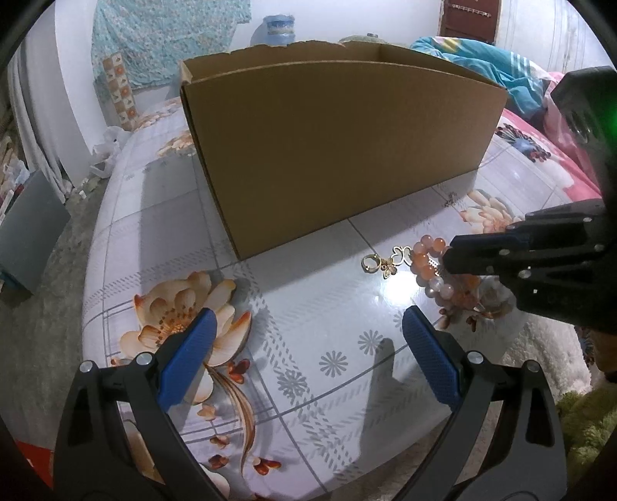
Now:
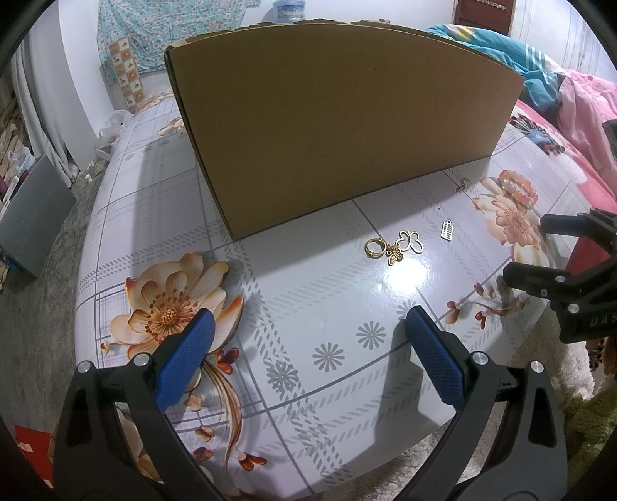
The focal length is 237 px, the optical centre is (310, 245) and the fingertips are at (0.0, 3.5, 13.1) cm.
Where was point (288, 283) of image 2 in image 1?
[293, 299]
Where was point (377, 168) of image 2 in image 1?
[370, 190]
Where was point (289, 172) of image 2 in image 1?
[292, 197]
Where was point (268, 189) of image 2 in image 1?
[273, 213]
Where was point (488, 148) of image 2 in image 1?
[475, 161]
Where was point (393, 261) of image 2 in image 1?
[388, 275]
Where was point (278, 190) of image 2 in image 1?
[282, 213]
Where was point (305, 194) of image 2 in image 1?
[306, 216]
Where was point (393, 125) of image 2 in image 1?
[385, 150]
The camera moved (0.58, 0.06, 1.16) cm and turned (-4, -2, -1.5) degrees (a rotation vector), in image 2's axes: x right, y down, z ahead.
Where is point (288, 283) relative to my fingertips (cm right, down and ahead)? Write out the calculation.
Match in image 1: (293, 299)
Lens distortion: small
Corrected for the turn = (293, 299) rotated by (4, 2, 1.5) degrees = (300, 281)
Shift in x = 300 − 288 = 12 px
Pixels from centre = 300 − 310 = -10 px
Depth = (focal length × move right − pixels from centre × move ahead) / shift = (237 × 0.58 − (-10) × 1.16) / 12 = (137.46 − (-11.6)) / 12 = 149.06 / 12 = 12.4 cm
Right of the camera = (x − centre x) × depth / focal length = (288 − 310) × 12.4 / 237 = -1.2 cm
Down from the camera = (y − centre y) × depth / focal length = (283 − 245) × 12.4 / 237 = 2.0 cm
From the fingertips = (right, down, depth) − fingertips = (-1.2, 2.0, 12.4) − (0.0, 3.5, 13.1) = (-1.2, -1.5, -0.7) cm
Between the fingers? maybe
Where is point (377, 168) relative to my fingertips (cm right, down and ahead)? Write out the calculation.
Match in image 1: (370, 190)
Lens distortion: small
Corrected for the turn = (370, 190) rotated by (4, 2, 1.5) degrees = (382, 173)
Shift in x = 382 − 377 = 5 px, too small to triangulate
Depth by eye ≈ 14.4 cm
Right of the camera ≈ 4.3 cm
Down from the camera ≈ -5.0 cm
From the fingertips = (right, down, depth) − fingertips = (4.3, -5.0, 14.4) − (0.0, 3.5, 13.1) = (4.3, -8.5, 1.3) cm
Between the fingers? no
